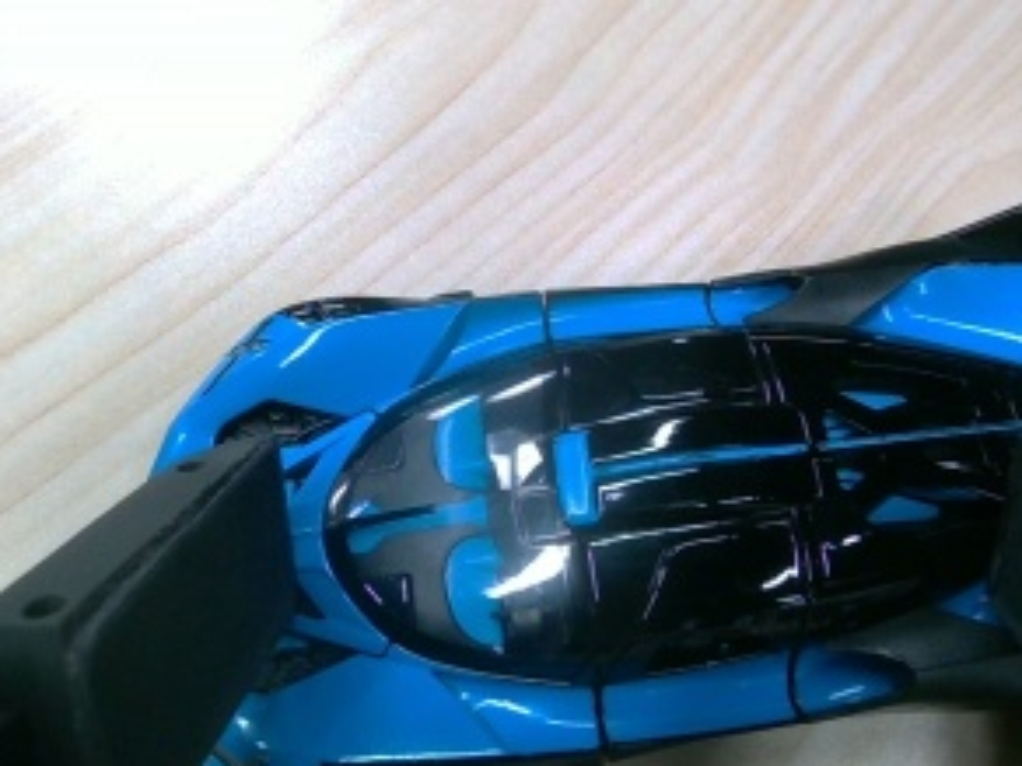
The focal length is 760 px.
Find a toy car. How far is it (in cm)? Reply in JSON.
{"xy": [649, 491], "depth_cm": 9.3}
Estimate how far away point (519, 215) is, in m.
0.15
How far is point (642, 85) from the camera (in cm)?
16.1
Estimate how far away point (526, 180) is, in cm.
15.0
